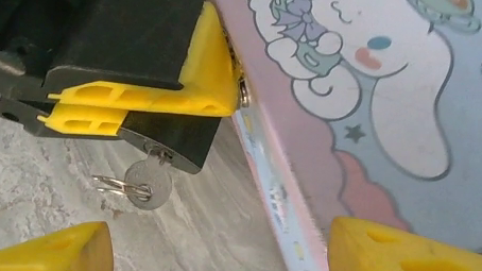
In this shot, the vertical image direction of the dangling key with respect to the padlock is down.
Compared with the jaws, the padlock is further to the left in the image.
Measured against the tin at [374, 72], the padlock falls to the left in the image.
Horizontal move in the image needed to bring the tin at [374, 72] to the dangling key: left.
